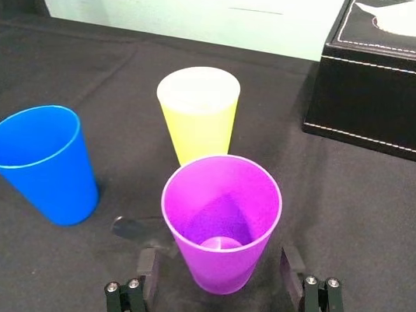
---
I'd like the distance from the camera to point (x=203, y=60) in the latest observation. Estimated at 16.9 inches.
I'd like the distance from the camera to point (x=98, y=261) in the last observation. Roughly 8.9 inches from the viewpoint.
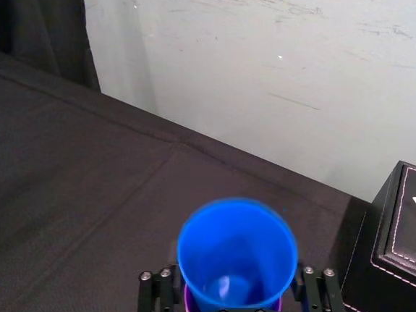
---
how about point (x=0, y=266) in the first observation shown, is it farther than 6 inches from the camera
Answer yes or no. Yes.
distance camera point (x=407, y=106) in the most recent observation The depth is 19.7 inches.
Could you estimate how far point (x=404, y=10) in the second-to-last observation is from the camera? About 10.9 inches.
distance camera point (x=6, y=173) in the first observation 7.4 inches from the camera.
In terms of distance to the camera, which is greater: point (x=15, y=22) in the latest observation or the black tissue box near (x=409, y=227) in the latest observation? The more distant is point (x=15, y=22) in the latest observation.
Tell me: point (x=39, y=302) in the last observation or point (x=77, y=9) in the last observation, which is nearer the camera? Closer: point (x=39, y=302) in the last observation
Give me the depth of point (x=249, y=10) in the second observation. The camera is 22.3 inches from point (x=249, y=10) in the second observation.
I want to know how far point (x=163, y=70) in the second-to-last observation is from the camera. Point (x=163, y=70) in the second-to-last observation sits about 16.3 inches away.
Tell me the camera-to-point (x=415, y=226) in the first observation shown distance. Its depth is about 9.5 inches.
